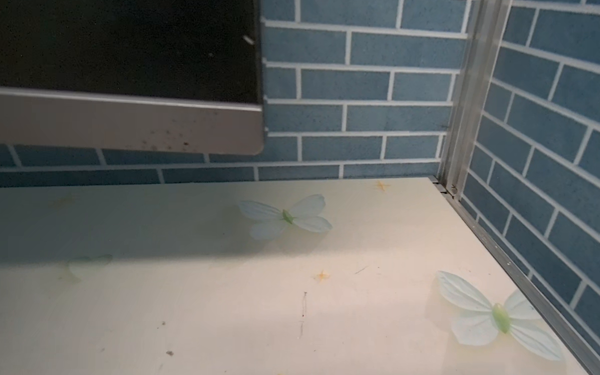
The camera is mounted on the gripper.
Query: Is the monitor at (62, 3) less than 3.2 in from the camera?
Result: No.
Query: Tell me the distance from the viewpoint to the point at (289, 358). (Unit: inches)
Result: 9.2
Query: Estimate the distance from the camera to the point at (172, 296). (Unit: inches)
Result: 11.4
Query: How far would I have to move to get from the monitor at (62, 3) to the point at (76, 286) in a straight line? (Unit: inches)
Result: 10.0
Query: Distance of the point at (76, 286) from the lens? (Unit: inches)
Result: 12.0
